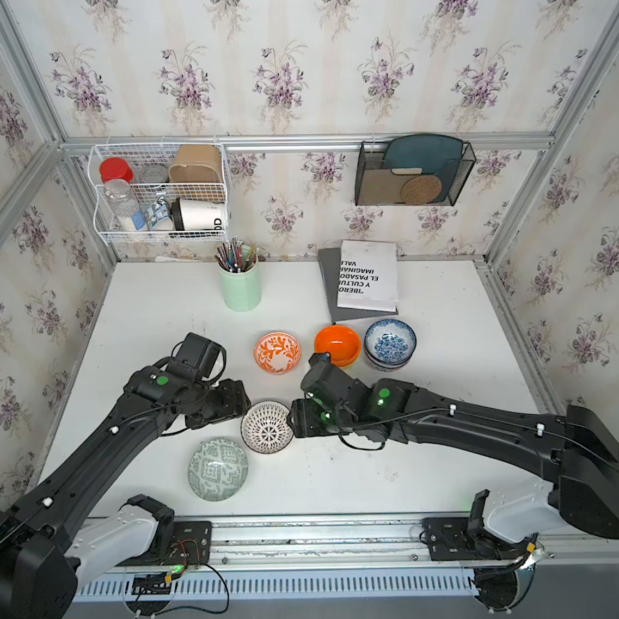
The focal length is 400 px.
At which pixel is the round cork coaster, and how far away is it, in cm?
(416, 190), 99.0 cm
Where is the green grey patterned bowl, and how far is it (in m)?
(218, 466), 0.829 m
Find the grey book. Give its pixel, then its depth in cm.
(329, 258), 123.7 cm
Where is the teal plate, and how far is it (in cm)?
(439, 156), 97.2 cm
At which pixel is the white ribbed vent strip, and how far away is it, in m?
(456, 584), 0.710 m
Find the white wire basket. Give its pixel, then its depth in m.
(146, 192), 0.955 m
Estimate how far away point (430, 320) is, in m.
1.081
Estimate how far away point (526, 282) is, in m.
1.122
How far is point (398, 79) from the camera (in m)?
0.892
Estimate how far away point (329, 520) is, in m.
0.784
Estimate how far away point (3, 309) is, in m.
0.809
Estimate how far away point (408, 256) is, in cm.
126.5
